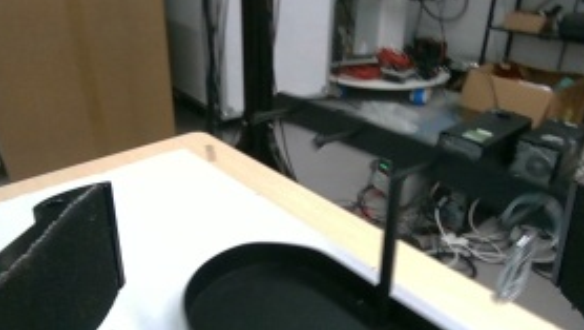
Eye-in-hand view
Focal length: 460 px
<question>Ranking the point at (97, 278) and the point at (135, 133) by distance from the camera, which comes out farther?</question>
<answer>The point at (135, 133), by depth.</answer>
<question>Ranking the point at (339, 1) and the point at (131, 244) by distance from the camera, which comes out farther?</question>
<answer>The point at (339, 1), by depth.</answer>
<question>Ranking the point at (259, 87) and the point at (141, 207) by distance from the camera, which comes out farther?</question>
<answer>The point at (259, 87), by depth.</answer>
<question>please estimate depth for the point at (141, 49)</question>
<answer>The camera is 1.89 m from the point at (141, 49).</answer>
<question>How far are the point at (259, 87) and the point at (141, 207) from each other?</question>
<answer>Best guess: 0.90 m.</answer>
<question>Estimate, in the real 3D scene, the distance from the point at (135, 133) to the point at (97, 278).</question>
<answer>2.04 m or so.</answer>
